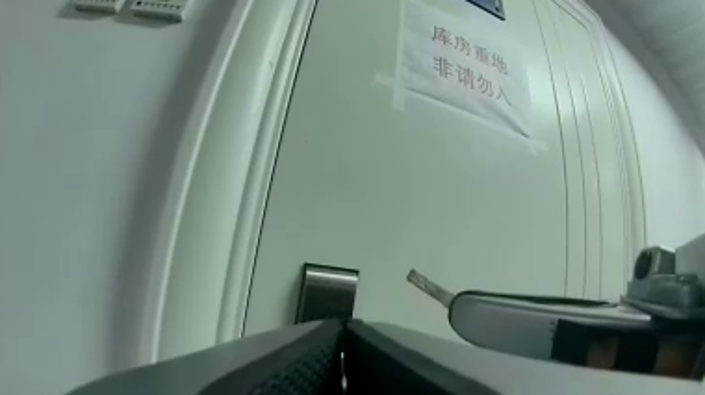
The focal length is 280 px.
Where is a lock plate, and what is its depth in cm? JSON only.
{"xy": [331, 290], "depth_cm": 32.1}
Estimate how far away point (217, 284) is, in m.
0.289
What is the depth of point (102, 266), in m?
0.260
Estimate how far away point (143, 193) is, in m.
0.288
